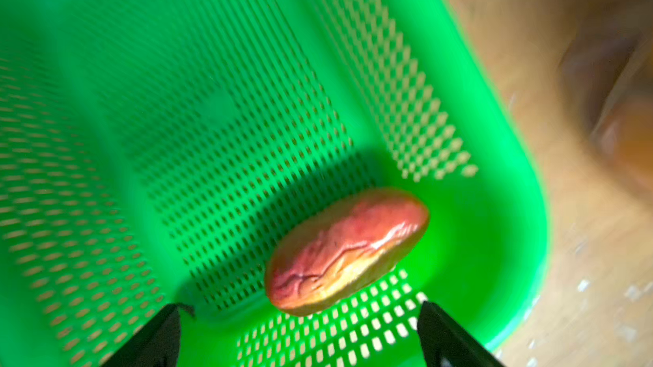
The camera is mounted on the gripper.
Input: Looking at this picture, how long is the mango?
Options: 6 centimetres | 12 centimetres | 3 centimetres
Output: 12 centimetres
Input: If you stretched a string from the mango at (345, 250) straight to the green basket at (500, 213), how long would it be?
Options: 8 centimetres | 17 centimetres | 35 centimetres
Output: 8 centimetres
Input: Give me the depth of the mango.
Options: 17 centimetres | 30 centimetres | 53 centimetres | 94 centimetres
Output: 17 centimetres
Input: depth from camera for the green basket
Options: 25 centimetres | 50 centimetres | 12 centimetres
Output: 12 centimetres
